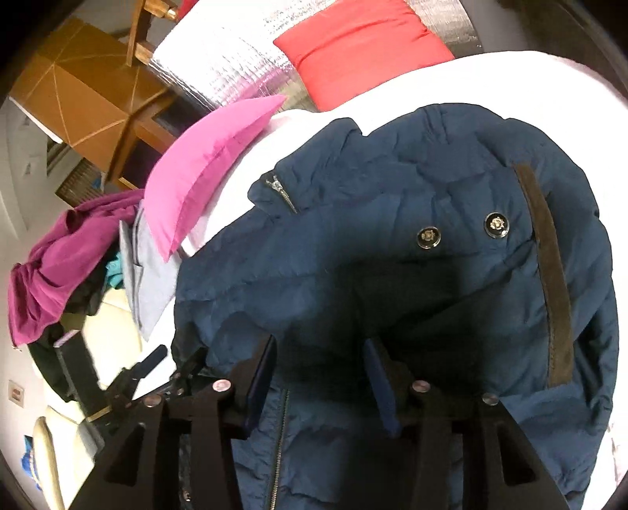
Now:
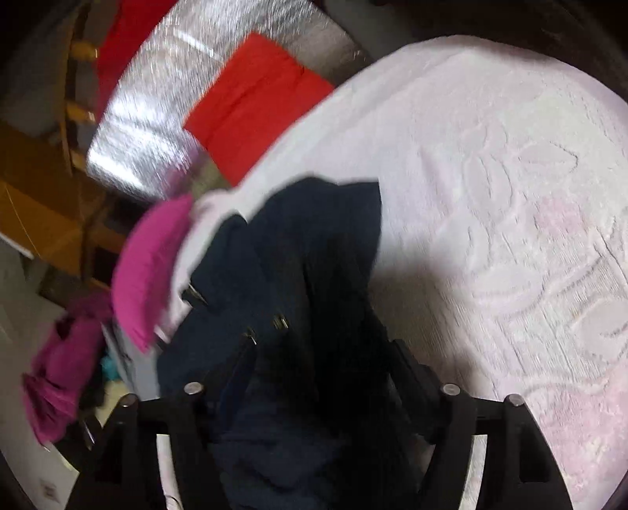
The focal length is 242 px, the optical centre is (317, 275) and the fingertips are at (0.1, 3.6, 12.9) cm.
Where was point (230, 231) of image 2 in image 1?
[349, 132]
